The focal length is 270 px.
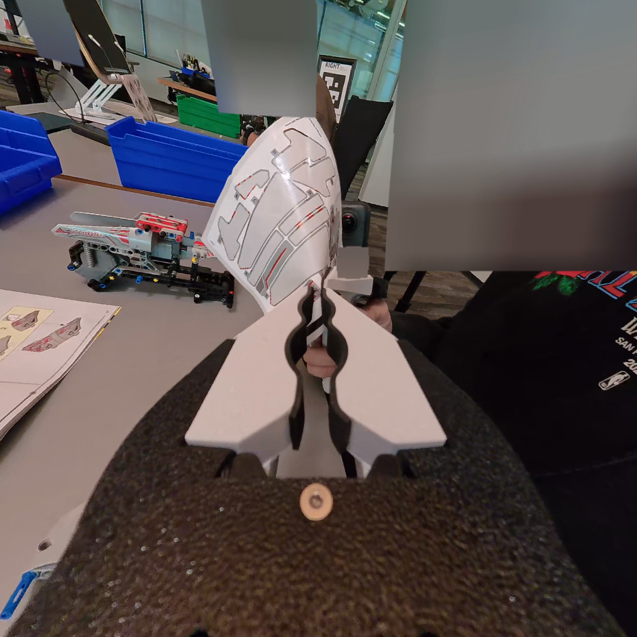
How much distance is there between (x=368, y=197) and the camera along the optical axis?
4083 mm

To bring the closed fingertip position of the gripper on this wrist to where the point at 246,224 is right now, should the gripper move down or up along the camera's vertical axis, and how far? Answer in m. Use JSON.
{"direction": "up", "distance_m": 0.041}

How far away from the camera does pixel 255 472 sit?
5.8 cm

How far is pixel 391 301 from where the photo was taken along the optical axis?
2.02 meters

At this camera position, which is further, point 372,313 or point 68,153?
point 68,153

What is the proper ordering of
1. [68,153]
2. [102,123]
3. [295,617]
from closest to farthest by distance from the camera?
[295,617]
[68,153]
[102,123]

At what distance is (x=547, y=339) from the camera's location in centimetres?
21.9

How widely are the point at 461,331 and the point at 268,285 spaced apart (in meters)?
0.25

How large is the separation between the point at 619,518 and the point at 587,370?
9.1 cm

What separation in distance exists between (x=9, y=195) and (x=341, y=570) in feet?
1.95

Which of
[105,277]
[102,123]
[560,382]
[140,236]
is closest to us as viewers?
[560,382]

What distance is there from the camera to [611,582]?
12.3 centimetres

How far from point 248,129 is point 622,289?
1224 millimetres

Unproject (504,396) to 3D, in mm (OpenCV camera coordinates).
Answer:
(156, 66, 224)

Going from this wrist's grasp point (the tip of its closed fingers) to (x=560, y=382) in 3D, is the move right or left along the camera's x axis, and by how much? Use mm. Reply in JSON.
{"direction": "right", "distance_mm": 176}

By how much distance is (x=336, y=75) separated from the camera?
1503 mm

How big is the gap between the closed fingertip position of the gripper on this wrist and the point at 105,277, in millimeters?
303

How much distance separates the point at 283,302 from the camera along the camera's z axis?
119mm

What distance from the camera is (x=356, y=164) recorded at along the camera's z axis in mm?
1132

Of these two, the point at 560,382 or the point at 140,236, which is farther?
the point at 140,236

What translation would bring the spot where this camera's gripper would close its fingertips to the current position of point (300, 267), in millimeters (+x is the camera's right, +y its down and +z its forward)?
(-10, -15, -1)

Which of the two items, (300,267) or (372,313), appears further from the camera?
(372,313)

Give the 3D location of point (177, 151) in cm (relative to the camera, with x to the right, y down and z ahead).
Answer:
(-28.4, -33.7, 54.0)

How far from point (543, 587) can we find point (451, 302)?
2552 millimetres

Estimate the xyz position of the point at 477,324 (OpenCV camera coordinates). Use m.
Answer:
(0.176, 0.006, 0.296)

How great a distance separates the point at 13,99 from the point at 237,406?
5.04 m

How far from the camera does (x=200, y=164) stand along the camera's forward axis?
0.56 m
